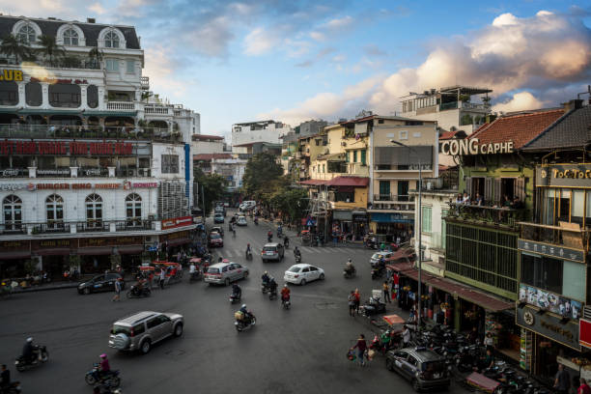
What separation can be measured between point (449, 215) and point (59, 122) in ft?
121

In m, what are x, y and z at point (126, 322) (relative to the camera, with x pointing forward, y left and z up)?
(18.41, 7.32, -5.40)

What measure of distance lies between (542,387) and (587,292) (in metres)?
3.76

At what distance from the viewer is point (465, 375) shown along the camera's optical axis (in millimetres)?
17078

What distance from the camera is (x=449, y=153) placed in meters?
22.5

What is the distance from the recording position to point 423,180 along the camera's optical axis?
2767 cm

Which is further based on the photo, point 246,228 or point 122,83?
point 246,228

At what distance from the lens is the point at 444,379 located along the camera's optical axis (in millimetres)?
15578

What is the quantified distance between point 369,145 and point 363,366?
1514 inches

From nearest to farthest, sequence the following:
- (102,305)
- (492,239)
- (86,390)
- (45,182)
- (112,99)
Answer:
(86,390) < (492,239) < (102,305) < (45,182) < (112,99)

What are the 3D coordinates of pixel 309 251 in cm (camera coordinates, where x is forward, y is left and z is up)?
(4516, -148, -578)

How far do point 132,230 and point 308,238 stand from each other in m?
21.2

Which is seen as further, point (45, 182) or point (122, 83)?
point (122, 83)

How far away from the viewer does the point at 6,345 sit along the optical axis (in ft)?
64.6

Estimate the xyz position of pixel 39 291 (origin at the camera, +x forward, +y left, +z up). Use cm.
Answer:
(3078, 1852, -680)

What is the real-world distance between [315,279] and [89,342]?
1632cm

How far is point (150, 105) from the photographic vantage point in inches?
1746

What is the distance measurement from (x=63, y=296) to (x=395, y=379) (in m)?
23.1

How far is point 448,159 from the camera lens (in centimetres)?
5719

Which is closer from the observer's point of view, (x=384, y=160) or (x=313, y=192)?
(x=384, y=160)

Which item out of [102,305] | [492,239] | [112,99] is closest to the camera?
[492,239]

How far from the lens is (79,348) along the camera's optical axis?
19125 millimetres

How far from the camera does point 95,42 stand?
146ft
